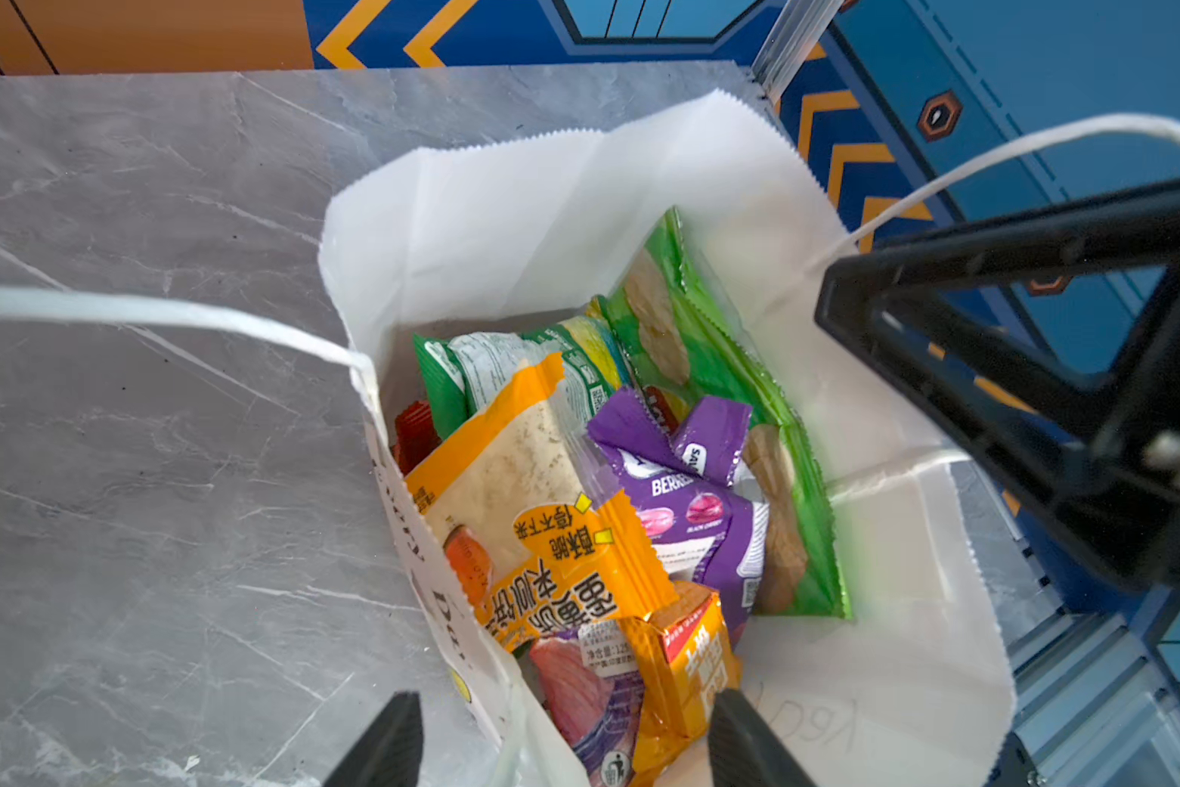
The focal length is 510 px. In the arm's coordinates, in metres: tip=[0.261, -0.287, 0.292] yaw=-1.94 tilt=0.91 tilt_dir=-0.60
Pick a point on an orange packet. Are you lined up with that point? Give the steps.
Orange packet: at (543, 527)
Going straight down, the gripper lands at: (446, 684)
Gap right in the picture ≈ 0.007 m
Gap up in the picture ≈ 0.046 m
Picture right, in the arm's axes = (cos(yaw), sin(yaw)) = (cos(-1.94), sin(-1.94)) = (-0.361, -0.933)
Picture up, in the arm's axes = (-sin(yaw), cos(yaw)) = (0.933, -0.361)
Move = gap right × picture right + gap up × picture up = 0.007 × (-0.361, -0.933) + 0.046 × (0.933, -0.361) = (0.040, -0.023) m
Target = tip + move = (0.261, -0.287) + (0.040, -0.023) = (0.301, -0.310) m
Length of the move = √(0.040² + (-0.023)²) = 0.046 m
Lined up (within 0.02 m)? 0.046 ≥ 0.02, so no
